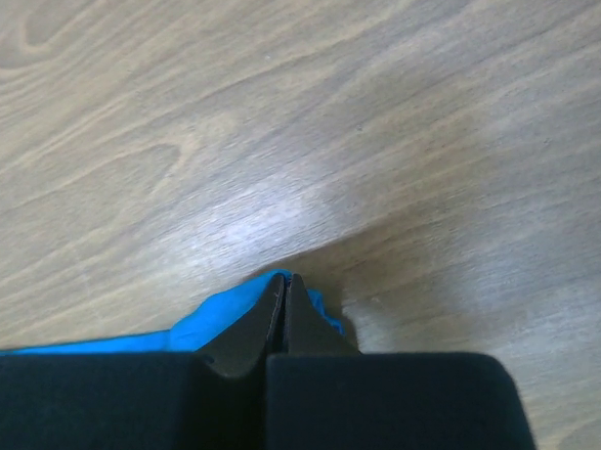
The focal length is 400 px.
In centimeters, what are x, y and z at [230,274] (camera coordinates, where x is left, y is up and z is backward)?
(3.0, -2.2, -17.4)

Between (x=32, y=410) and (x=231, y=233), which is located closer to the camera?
(x=32, y=410)

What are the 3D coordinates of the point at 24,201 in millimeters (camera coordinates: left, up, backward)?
(140, 12, -203)

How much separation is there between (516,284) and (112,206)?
17.3cm

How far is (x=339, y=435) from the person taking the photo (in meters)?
0.03

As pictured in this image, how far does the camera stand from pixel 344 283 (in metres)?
0.16

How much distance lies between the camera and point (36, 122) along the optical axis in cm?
19.1

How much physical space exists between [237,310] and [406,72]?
0.376 ft

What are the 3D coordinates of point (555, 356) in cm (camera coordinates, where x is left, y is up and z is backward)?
(-9.1, -4.7, -14.0)

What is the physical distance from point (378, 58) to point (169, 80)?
85 mm

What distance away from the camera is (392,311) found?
15.5 centimetres

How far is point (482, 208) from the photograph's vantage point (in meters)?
0.14

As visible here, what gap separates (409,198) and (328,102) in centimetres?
4.6

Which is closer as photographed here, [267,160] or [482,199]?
[482,199]

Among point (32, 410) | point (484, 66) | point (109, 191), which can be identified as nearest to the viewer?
point (32, 410)

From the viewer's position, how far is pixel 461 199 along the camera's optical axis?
5.53 inches

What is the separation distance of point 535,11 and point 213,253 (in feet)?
0.48

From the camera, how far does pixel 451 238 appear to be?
0.14m

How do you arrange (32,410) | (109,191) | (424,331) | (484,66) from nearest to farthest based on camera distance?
(32,410)
(484,66)
(424,331)
(109,191)

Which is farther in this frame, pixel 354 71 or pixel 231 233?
pixel 231 233

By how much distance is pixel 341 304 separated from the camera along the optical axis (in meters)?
0.16

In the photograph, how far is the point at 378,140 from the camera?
0.14m

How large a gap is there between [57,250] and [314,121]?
0.15 m
